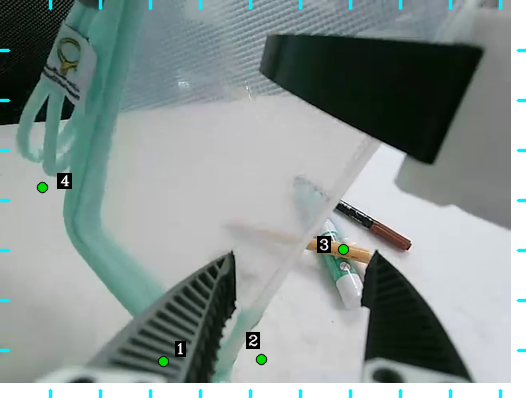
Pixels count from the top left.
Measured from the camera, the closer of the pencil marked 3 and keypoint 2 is keypoint 2.
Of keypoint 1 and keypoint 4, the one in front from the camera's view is keypoint 1.
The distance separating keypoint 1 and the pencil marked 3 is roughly 0.230 m.
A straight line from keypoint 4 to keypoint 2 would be 0.262 m long.
